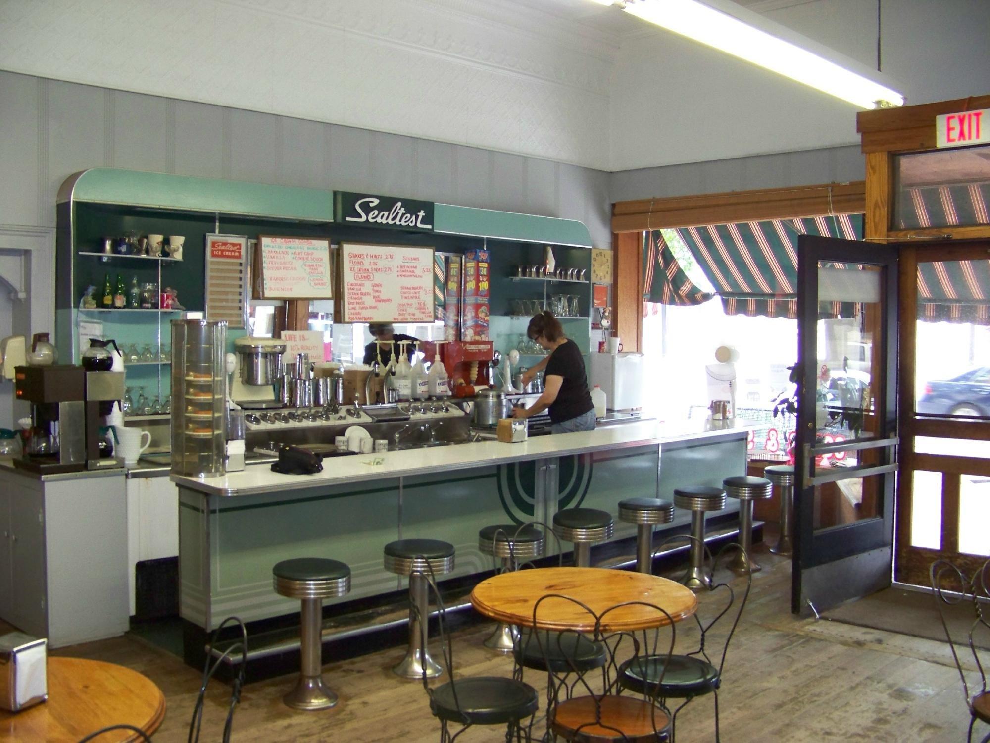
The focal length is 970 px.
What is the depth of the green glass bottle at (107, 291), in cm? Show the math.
Endpoints: (106, 274), (105, 308)
Physical size ≈ 21.3 cm
Apparent size = sqrt((106 - 105)^2 + (308 - 274)^2) = 34 px
Depth = focal length * physical size / apparent size = 970 * 21.3 / 34 = 607.7 cm
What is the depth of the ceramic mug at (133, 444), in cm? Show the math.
Endpoints: (130, 427), (130, 468)
Physical size ≈ 23.9 cm
Apparent size = 468 - 427 = 41 px
Depth = focal length * physical size / apparent size = 970 * 23.9 / 41 = 565.4 cm
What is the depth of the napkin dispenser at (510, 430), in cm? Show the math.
Endpoints: (496, 430), (527, 430)
Physical size ≈ 19.3 cm
Apparent size = 527 - 496 = 31 px
Depth = focal length * physical size / apparent size = 970 * 19.3 / 31 = 603.9 cm
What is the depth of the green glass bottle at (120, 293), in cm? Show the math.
Endpoints: (120, 275), (119, 308)
Physical size ≈ 20.2 cm
Apparent size = sqrt((120 - 119)^2 + (308 - 275)^2) = 33 px
Depth = focal length * physical size / apparent size = 970 * 20.2 / 33 = 593.8 cm
